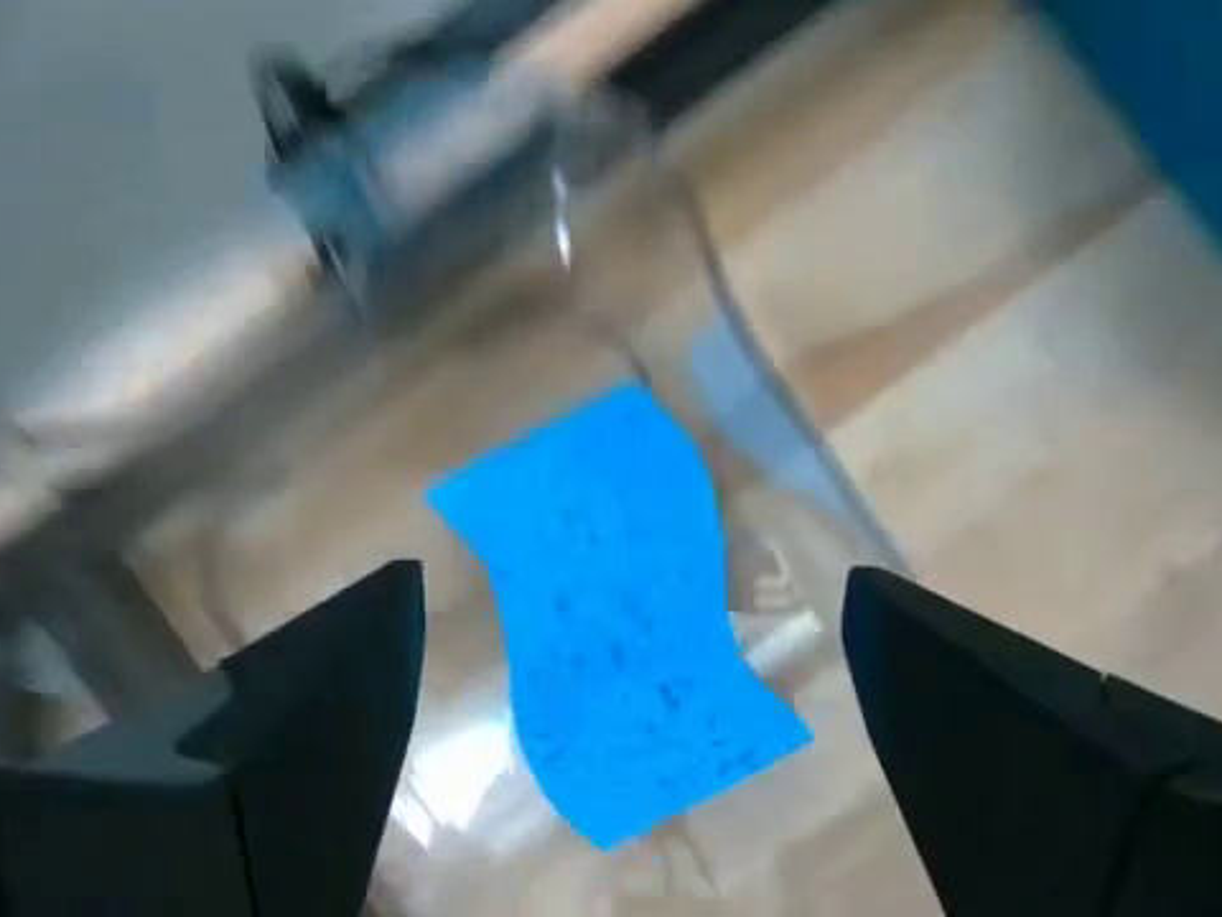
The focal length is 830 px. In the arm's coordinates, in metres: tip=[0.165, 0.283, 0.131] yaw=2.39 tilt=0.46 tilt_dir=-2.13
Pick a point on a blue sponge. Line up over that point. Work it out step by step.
Blue sponge: at (622, 625)
Going straight down, the gripper lands at: (654, 583)
Gap right in the image: about -0.008 m
Gap up in the image: about -0.010 m
Image right, in the arm's axes = (cos(yaw), sin(yaw)) = (cos(2.39), sin(2.39)) = (-0.731, 0.683)
Image up, in the arm's axes = (-sin(yaw), cos(yaw)) = (-0.683, -0.731)
Move = gap right * image right + gap up * image up = -0.008 * (-0.731, 0.683) + (-0.010) * (-0.683, -0.731) = (0.013, 0.002) m
Target = tip + move = (0.165, 0.283) + (0.013, 0.002) = (0.178, 0.285) m
Distance to move = sqrt(0.013^2 + 0.002^2) = 0.013 m
Lined up to begin with (within 0.02 m)? 0.013 < 0.02, so yes
